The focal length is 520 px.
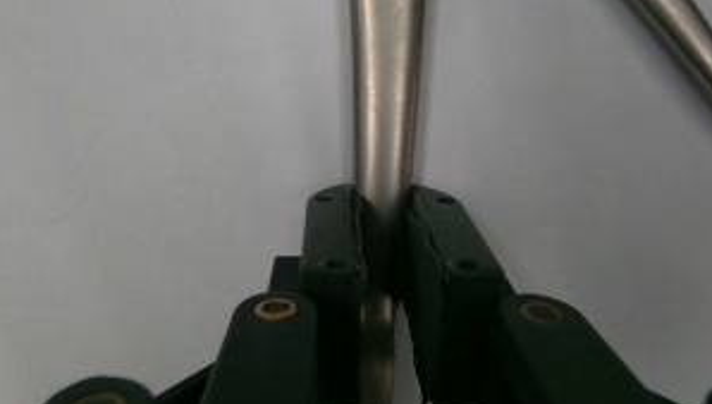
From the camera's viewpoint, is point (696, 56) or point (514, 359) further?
point (696, 56)

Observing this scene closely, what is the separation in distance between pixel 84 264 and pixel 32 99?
3.4cm

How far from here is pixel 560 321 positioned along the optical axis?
0.07 metres

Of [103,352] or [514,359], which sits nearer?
[514,359]

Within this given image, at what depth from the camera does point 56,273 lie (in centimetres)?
10.2

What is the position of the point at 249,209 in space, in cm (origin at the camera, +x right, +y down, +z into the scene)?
(-2.1, 0.1, 10.2)

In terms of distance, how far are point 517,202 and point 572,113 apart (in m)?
0.02

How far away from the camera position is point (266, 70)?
96mm

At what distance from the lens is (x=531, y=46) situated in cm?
9.8

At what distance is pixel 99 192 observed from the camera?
9.9 centimetres

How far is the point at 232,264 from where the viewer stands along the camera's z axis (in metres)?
0.10

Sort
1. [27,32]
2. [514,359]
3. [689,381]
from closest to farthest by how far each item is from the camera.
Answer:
[514,359]
[27,32]
[689,381]

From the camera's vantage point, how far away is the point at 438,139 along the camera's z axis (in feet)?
0.32

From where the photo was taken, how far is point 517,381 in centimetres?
6.3

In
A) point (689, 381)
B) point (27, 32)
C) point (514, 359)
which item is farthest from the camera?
point (689, 381)

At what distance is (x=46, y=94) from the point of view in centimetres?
9.5

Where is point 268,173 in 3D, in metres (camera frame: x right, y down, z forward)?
(-0.017, -0.006, 0.101)

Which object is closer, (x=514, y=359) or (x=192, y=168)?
(x=514, y=359)

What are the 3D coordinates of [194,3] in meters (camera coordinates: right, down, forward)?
(-0.030, -0.036, 0.093)

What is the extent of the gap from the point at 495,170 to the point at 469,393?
44 mm

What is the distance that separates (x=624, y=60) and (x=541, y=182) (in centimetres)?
2.7

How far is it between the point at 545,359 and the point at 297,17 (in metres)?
0.07
